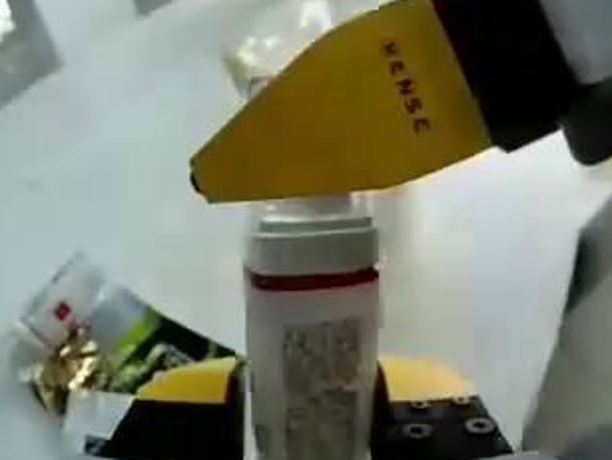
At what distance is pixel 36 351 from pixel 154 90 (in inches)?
17.66

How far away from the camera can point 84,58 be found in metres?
0.90

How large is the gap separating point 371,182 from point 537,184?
286 millimetres

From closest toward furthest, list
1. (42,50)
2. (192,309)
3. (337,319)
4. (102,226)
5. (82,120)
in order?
(337,319) < (192,309) < (102,226) < (82,120) < (42,50)

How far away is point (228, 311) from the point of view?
0.28 meters

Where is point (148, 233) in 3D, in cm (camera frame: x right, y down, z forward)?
(-13.8, 0.6, 35.5)

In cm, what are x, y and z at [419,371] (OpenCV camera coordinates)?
(2.9, 3.7, 10.2)

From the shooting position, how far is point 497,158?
323mm

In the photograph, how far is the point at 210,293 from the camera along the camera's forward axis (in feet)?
0.96

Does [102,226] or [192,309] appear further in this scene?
[102,226]

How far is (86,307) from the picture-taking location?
30.6 centimetres

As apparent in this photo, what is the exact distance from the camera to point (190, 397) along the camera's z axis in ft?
0.30

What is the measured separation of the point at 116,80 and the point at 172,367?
24.51 inches

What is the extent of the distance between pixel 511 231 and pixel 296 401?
0.771 feet

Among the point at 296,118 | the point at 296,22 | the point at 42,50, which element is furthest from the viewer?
the point at 42,50

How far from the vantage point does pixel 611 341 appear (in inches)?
7.71

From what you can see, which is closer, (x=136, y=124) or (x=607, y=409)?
(x=607, y=409)

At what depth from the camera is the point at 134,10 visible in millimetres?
2527

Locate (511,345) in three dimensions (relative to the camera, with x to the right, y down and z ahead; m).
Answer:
(0.116, 0.068, 0.216)

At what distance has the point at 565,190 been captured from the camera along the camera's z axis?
0.28m

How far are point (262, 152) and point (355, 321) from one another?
39mm

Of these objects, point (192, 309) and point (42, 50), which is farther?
point (42, 50)

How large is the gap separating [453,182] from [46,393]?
0.35 m
